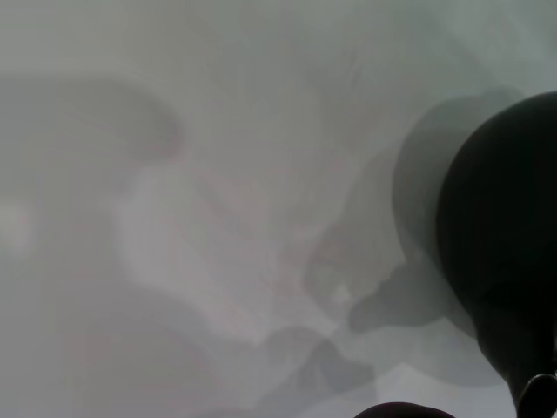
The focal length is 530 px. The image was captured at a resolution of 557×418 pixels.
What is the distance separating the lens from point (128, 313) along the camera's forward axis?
223mm

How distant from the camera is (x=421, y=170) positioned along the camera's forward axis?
0.941ft

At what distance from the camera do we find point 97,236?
0.742 ft

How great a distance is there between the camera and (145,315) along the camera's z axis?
0.739ft

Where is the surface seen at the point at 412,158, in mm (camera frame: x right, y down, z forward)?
(76, -28, 287)

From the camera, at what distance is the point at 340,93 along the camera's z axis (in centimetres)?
28.2

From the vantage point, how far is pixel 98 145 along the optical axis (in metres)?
0.235

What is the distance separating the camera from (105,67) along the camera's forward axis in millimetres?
244

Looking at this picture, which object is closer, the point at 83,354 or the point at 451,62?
the point at 83,354

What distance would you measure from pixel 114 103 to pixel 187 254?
76 millimetres

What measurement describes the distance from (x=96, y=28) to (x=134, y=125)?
0.049 metres

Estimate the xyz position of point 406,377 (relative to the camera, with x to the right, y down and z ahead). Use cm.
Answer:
(6.4, 8.0, 25.7)

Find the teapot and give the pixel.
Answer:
(506, 226)

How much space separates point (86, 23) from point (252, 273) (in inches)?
5.43

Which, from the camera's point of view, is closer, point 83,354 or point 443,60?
point 83,354

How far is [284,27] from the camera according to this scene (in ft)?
0.917

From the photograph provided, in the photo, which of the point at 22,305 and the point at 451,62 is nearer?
the point at 22,305

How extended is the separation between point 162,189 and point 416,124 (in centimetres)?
14.4
